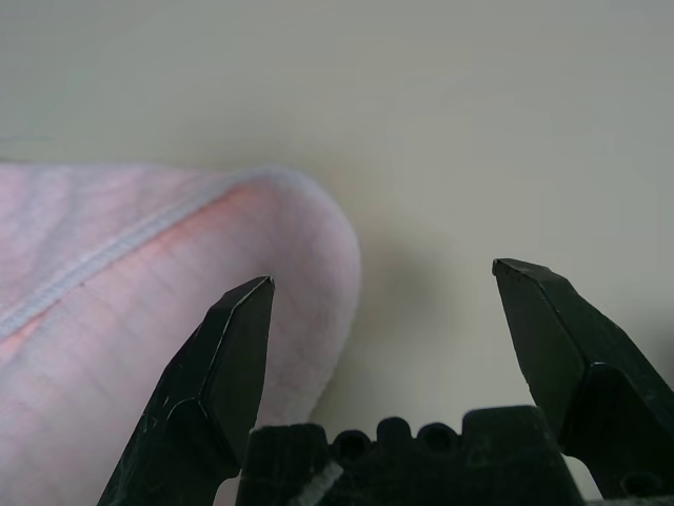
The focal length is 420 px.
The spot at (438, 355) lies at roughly 18 centimeters from the camera.
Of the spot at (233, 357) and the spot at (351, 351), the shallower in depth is the spot at (233, 357).
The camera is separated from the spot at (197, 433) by 8 centimeters.
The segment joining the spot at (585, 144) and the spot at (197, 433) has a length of 23 centimeters.
